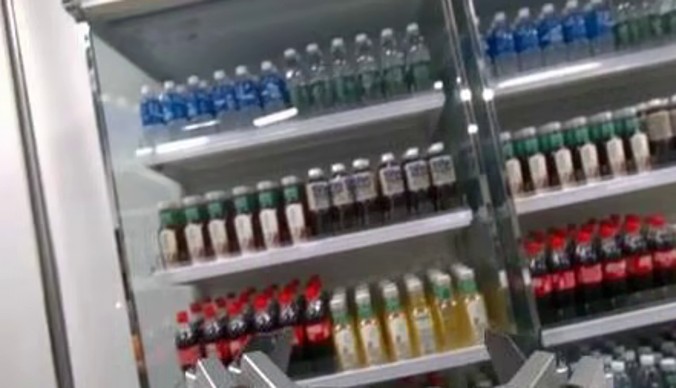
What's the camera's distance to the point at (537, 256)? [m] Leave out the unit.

1.36

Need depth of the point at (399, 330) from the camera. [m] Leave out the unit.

1.34

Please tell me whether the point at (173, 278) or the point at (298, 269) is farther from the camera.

point at (298, 269)

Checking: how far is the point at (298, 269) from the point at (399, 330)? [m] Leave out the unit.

0.45

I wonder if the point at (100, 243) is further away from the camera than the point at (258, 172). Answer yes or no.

Yes.

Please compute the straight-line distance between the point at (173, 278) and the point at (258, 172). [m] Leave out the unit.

0.47

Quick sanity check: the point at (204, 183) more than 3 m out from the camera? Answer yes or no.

No.

